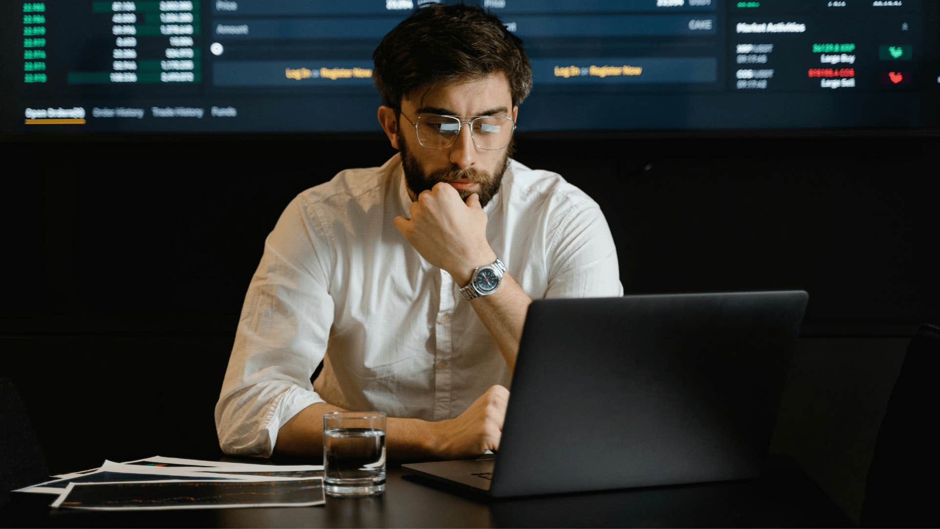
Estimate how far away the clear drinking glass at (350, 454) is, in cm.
241.1
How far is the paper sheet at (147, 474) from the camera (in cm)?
249.3
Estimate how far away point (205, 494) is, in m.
2.40
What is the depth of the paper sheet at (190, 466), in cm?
256.8
